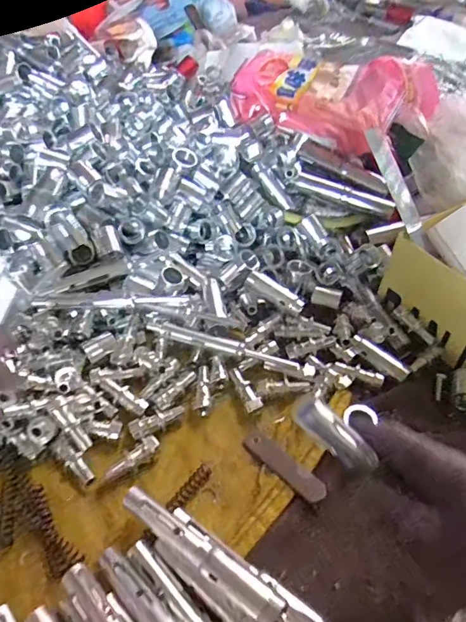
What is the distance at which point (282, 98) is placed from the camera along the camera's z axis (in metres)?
0.627

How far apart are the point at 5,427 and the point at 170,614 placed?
0.686 ft

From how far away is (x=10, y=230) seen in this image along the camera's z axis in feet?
1.704

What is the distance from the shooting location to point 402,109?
0.639 m

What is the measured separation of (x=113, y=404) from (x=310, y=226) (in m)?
0.307

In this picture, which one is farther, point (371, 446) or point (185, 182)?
point (185, 182)

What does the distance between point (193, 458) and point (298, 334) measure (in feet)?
0.574

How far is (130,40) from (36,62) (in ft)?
0.769

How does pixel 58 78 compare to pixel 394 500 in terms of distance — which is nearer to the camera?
pixel 394 500

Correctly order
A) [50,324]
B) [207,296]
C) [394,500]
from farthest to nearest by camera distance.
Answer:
1. [207,296]
2. [50,324]
3. [394,500]

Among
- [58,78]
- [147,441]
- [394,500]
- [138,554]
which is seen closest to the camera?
[394,500]

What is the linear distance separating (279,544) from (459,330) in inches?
10.90

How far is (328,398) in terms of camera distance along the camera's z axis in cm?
47.0

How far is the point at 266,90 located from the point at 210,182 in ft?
0.539

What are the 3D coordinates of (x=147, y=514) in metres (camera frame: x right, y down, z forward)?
(-0.064, 0.154, 0.362)

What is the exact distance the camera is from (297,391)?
47.2cm

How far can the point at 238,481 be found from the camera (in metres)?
0.414

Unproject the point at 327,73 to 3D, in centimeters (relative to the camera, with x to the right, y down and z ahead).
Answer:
(12.6, -31.5, 63.4)

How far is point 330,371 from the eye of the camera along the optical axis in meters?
0.491

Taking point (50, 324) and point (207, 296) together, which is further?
point (207, 296)

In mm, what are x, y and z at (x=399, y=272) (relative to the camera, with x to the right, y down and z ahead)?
(178, -42, 511)

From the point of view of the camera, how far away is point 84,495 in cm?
39.9

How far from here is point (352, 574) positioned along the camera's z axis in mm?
365
